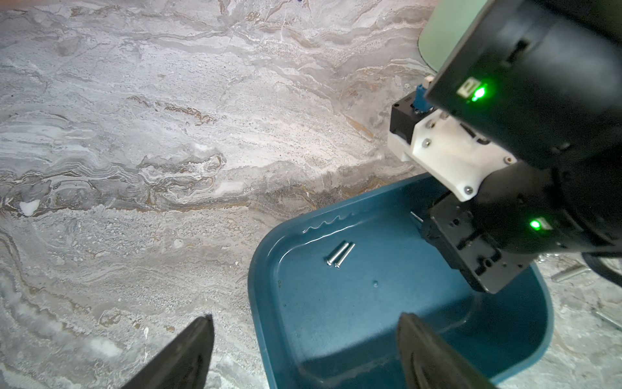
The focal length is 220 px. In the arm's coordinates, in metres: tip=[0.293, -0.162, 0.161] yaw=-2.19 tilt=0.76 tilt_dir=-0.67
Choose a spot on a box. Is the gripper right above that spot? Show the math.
Box: pixel (370, 292)
Where the gripper would land: (300, 290)
Offset right in the image ≈ 0.077 m
Offset up in the image ≈ -0.003 m
Image right, in the arm's axes = (cos(yaw), sin(yaw)) = (cos(-2.19), sin(-2.19)) = (-0.580, -0.814)
Image up, in the arm's axes = (-sin(yaw), cos(yaw)) = (0.814, -0.580)
Move = offset right × image right + offset up × image up = 0.077 × (-0.580, -0.814) + (-0.003) × (0.814, -0.580) = (-0.047, -0.061) m
New position = tip + move = (0.293, -0.162) + (-0.047, -0.061) = (0.246, -0.223) m
Length of the move = √((-0.047)² + (-0.061)²) = 0.077 m
Lined up (within 0.02 m)? 0.077 ≥ 0.02, so no
